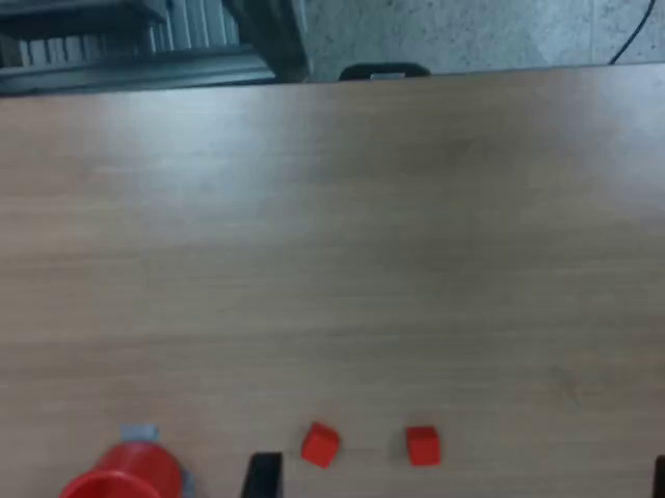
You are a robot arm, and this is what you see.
Can you estimate how wide the small solid red cube at (322,440) actually is? No need to be exact.
28 mm wide.
